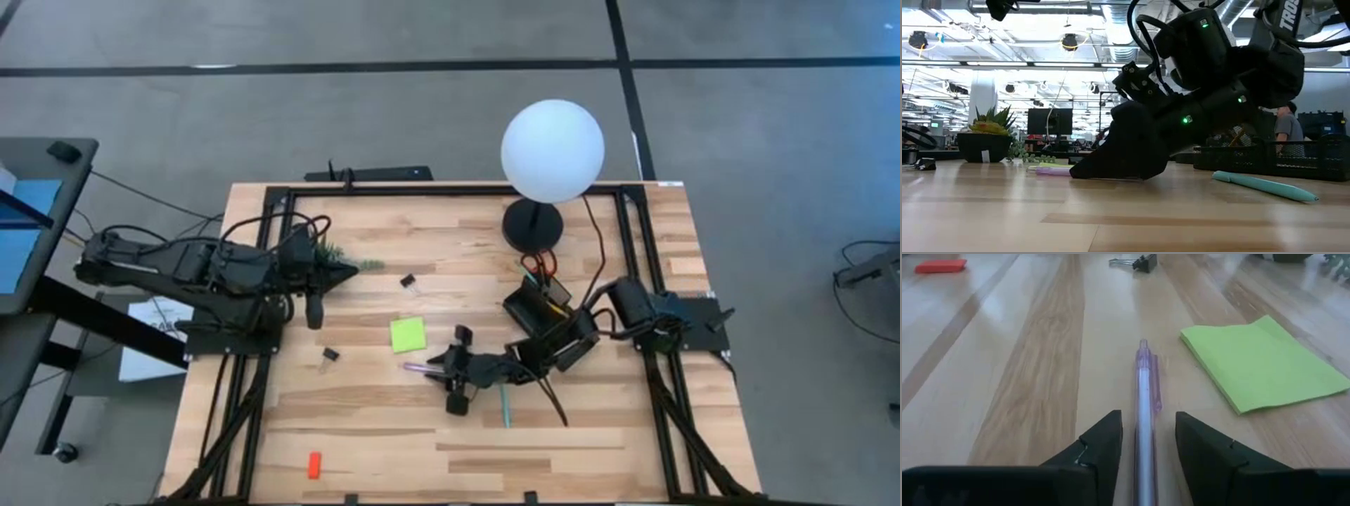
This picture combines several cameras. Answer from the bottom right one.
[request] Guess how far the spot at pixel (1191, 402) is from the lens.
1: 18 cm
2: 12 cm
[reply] 2
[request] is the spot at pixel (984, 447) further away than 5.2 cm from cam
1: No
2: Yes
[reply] 2
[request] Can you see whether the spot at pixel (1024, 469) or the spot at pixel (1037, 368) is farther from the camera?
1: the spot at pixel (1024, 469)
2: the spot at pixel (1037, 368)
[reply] 2
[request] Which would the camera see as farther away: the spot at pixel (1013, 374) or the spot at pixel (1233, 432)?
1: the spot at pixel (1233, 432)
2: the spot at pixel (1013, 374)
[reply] 2
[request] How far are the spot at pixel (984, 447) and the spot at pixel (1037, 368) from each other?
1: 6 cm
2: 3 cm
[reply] 1
